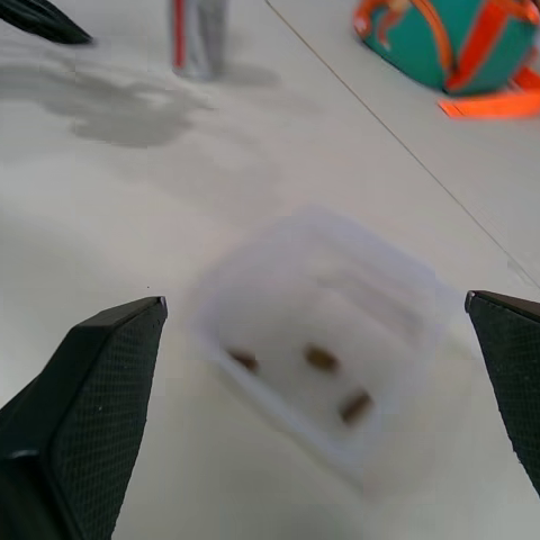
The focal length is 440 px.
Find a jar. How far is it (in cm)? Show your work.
Pixel: (198, 34)
Opposite edges: (171, 40), (224, 40)
Size in the image = 224 - 171 = 53 px
Actual size ≈ 4.9 cm
Distance = focal length · actual size / size in the image = 440 · 4.9 / 53 = 40.7 cm
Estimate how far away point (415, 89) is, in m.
0.505
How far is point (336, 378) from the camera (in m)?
0.232
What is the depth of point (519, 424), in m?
0.080
